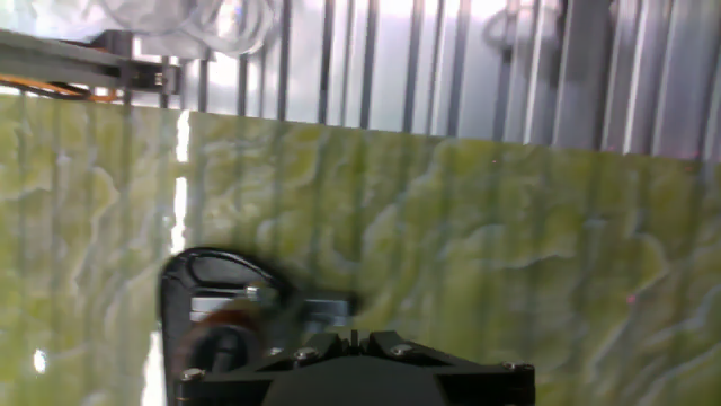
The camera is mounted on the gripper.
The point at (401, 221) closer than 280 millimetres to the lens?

Nope

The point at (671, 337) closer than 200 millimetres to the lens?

Nope

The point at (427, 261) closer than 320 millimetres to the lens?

Nope

